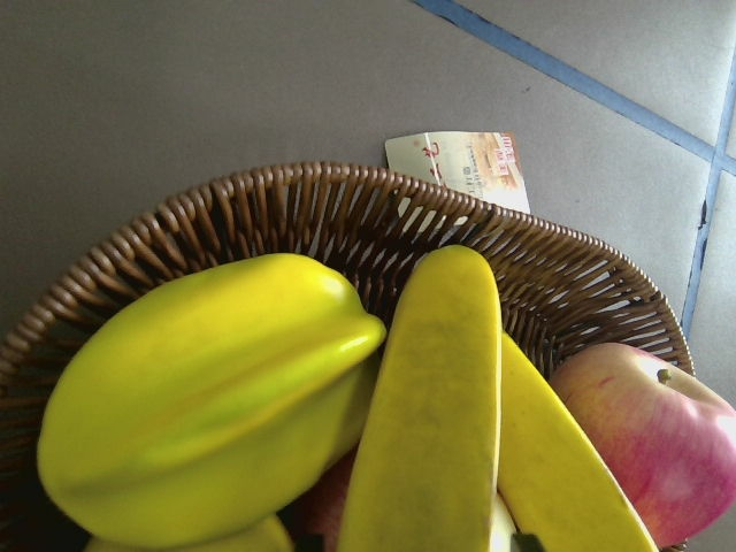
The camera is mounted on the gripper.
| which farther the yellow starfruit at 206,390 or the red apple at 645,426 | the red apple |
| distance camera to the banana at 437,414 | 13.7 centimeters |
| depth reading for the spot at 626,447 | 20.1 centimeters |
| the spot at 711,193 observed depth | 33.0 centimeters |
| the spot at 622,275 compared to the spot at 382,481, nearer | the spot at 382,481 |
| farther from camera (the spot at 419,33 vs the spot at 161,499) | the spot at 419,33 |
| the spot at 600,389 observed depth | 21.6 centimeters |
